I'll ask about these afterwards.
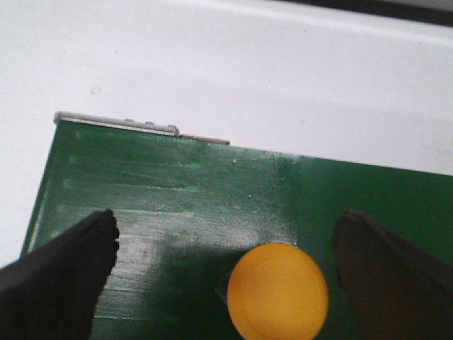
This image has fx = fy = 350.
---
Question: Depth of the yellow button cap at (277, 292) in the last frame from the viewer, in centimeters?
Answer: approx. 13.2 cm

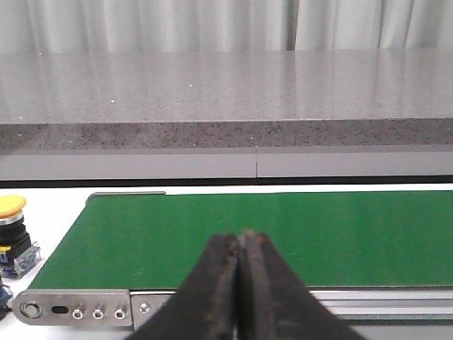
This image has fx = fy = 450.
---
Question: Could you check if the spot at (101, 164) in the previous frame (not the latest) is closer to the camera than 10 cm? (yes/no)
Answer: no

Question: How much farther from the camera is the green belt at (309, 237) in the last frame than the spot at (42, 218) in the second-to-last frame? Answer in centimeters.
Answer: 16.9 cm

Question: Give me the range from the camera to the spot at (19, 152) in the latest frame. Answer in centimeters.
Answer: approx. 62.8 cm

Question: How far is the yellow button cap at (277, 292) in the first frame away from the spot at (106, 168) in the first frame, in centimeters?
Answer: approx. 13.0 cm

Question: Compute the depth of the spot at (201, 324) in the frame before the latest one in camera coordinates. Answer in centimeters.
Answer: approx. 19.1 cm

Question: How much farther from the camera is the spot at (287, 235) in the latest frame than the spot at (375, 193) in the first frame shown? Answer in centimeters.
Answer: 16.0 cm

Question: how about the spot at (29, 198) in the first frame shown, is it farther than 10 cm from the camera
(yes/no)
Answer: yes

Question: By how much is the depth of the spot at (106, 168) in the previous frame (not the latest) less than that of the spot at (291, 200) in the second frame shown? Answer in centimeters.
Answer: 22.2 cm

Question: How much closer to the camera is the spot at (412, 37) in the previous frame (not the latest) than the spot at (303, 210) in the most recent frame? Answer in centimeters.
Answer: 8.8 cm

